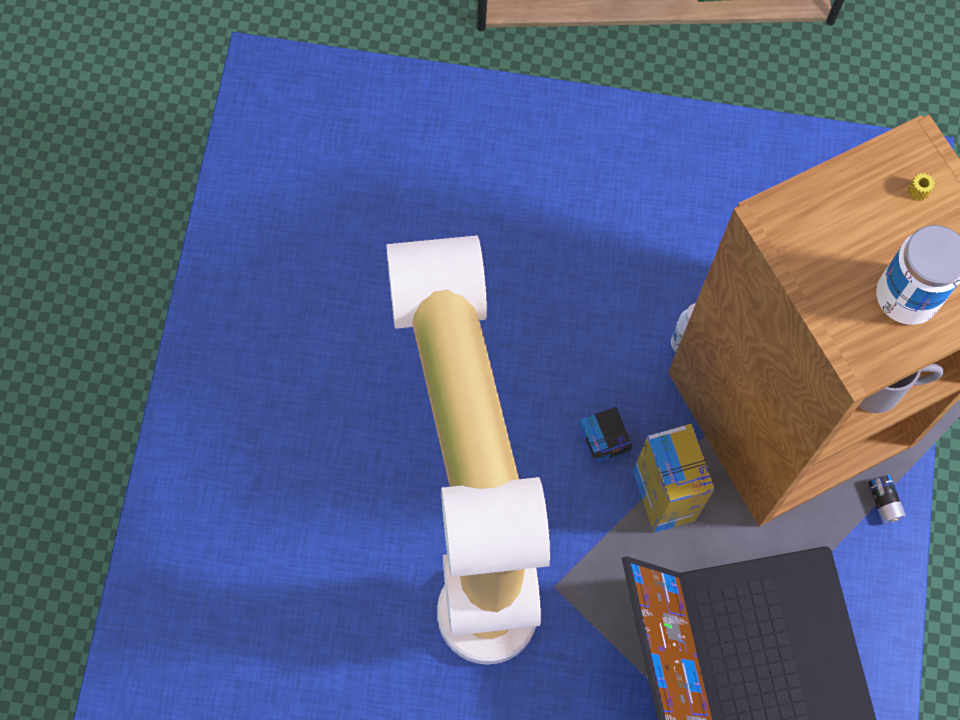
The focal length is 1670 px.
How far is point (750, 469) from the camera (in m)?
2.25
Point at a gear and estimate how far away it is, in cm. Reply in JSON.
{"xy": [921, 186], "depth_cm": 188.6}
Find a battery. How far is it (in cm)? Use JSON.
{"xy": [886, 499], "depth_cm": 231.2}
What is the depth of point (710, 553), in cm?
231.2
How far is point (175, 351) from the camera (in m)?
2.39
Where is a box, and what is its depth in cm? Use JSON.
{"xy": [673, 478], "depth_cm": 216.7}
